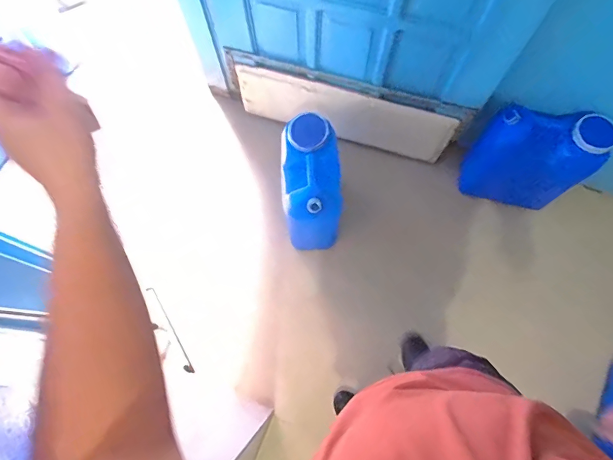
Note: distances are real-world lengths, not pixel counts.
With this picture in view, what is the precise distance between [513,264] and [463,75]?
849 millimetres

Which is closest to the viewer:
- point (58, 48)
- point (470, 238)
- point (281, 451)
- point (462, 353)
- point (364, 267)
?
point (462, 353)

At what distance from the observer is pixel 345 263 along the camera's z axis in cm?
144.8

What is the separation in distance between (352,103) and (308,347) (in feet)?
2.91

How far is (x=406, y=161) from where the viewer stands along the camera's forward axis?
5.062 ft

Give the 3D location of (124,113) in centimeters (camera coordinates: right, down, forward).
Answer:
(-86.0, -54.7, 182.4)

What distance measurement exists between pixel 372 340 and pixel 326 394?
249mm

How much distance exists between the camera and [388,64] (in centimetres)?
116.0

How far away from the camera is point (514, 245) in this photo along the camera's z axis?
157.9 centimetres

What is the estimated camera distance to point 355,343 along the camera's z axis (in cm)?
141.2

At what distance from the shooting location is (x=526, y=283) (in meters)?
1.63

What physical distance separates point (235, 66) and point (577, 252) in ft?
4.98

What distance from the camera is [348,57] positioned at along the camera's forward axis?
1.20 m

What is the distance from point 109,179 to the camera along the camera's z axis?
1.82m

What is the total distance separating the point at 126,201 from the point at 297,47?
39.88 inches

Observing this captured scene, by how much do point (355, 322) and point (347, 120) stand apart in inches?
29.71

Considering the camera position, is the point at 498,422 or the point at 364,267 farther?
the point at 364,267

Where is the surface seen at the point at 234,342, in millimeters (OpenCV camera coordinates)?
(-256, 400, 1379)

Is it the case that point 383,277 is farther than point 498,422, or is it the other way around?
point 383,277

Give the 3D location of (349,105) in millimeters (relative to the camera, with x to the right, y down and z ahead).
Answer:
(154, -446, 1391)

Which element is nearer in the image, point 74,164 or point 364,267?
point 74,164

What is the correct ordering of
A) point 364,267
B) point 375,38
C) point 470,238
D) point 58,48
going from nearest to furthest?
point 375,38 < point 364,267 < point 470,238 < point 58,48

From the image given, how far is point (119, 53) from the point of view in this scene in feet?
6.15
